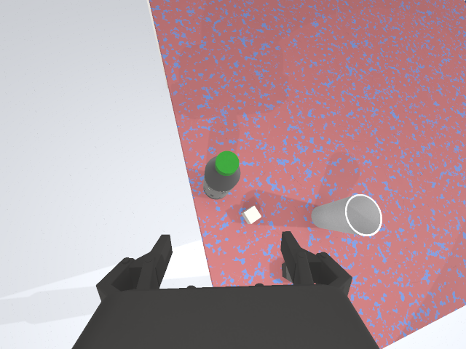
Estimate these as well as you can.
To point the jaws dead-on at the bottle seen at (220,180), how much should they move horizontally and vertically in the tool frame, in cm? 0.9 cm to the left and 0.6 cm up
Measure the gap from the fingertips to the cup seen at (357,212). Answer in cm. 31.0 cm
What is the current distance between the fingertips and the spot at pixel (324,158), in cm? 38.6 cm
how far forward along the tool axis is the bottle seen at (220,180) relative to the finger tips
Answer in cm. 11.8 cm
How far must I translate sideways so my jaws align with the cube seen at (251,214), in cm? 4.6 cm to the right
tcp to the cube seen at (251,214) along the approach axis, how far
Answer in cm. 19.2 cm
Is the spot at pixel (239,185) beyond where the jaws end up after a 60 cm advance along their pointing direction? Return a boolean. False
